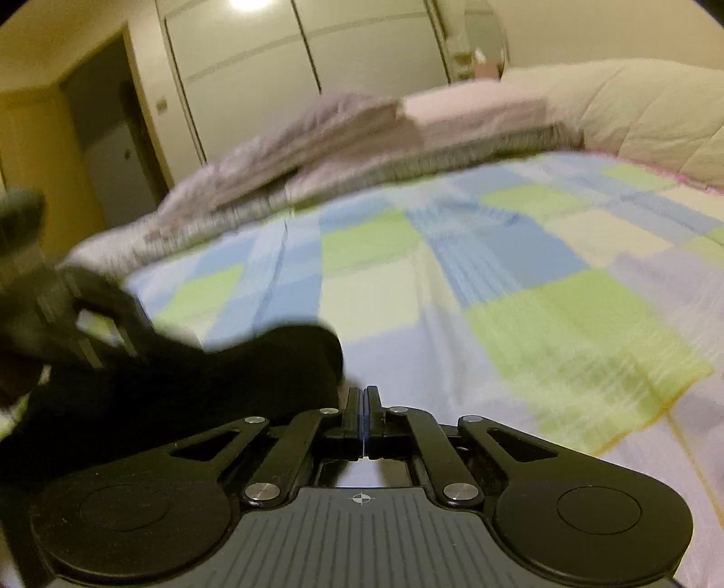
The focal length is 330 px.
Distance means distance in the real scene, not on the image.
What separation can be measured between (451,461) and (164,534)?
57mm

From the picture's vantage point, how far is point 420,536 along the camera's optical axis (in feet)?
0.14

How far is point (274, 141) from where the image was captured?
0.68 m

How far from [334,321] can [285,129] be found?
1.905 feet

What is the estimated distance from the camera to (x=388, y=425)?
0.10 metres

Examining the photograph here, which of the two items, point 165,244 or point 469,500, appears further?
point 165,244

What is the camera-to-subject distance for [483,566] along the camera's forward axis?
37 millimetres

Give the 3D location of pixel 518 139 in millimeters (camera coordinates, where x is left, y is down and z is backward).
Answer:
(-368, -385, -631)

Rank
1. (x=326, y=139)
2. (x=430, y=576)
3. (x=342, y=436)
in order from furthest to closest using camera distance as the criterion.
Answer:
(x=326, y=139) > (x=342, y=436) > (x=430, y=576)

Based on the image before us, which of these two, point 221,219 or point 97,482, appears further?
point 221,219

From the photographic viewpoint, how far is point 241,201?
72.4cm

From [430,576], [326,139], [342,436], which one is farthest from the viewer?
[326,139]

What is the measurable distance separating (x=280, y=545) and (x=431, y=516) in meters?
0.03

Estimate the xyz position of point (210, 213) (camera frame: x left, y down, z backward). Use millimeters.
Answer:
(350, -224, -720)

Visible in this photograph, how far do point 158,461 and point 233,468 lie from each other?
1.7cm

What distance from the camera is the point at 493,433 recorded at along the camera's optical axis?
0.08 metres

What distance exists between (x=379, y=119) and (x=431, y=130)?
116 mm

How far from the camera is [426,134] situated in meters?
0.65

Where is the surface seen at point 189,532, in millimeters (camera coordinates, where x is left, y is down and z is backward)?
(28, 37, -41)

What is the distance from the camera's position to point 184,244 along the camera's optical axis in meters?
0.73

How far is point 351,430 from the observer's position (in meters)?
0.09

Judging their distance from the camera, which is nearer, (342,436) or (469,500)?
(469,500)

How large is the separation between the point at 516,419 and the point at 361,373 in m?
0.11
